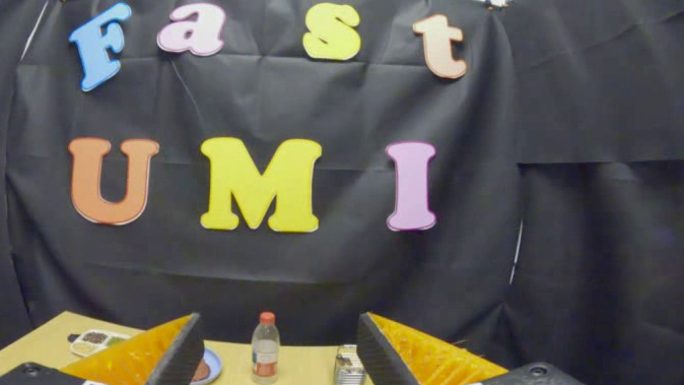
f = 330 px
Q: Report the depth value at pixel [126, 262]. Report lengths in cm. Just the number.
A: 82.8
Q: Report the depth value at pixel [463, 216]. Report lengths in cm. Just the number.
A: 105.7
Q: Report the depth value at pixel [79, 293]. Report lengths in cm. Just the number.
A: 76.1
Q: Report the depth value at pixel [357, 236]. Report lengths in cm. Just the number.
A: 99.1
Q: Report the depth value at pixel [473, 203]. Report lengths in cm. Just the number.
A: 105.9
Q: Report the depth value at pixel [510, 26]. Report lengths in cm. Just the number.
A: 100.6
